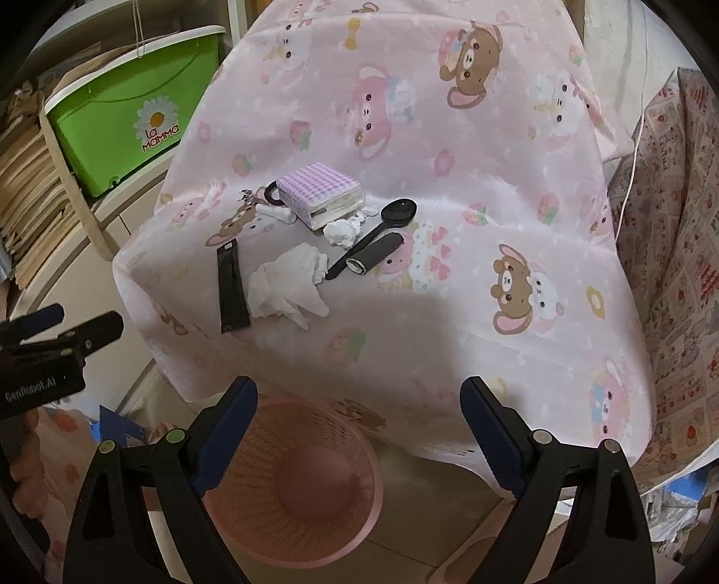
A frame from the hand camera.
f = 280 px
**Question:** The black cylinder seen at (375, 256) is how far from the black spoon seen at (378, 229)?
**Answer:** Around 3.8 centimeters, point to point.

**Question:** The rolled white paper seen at (277, 214) is how far from the surface at (228, 171)?
**Answer:** Around 11.3 centimeters, point to point.

**Question:** The purple checked pack seen at (321, 193) is how far from the large crumpled white tissue seen at (288, 288)?
**Answer:** Around 8.2 centimeters, point to point.

**Question:** The black strip wrapper seen at (233, 288) is how far from the small tissue ball seen at (342, 232)?
**Answer:** Around 9.6 centimeters, point to point.

**Question:** The surface at (279, 251) is how far from the surface at (434, 390)?
**Answer:** Around 16.4 centimeters, point to point.

**Question:** The surface at (548, 324) is how far from the surface at (187, 108)?
**Answer:** Around 74.0 centimeters, point to point.

**Question:** Please tell me the depth of the rolled white paper seen at (277, 214) as seen from the camera.
**Answer:** 24.8 centimeters from the camera.

**Question:** Find the distance between the surface at (474, 175) and the surface at (213, 120).
**Answer:** Approximately 28.1 centimeters.

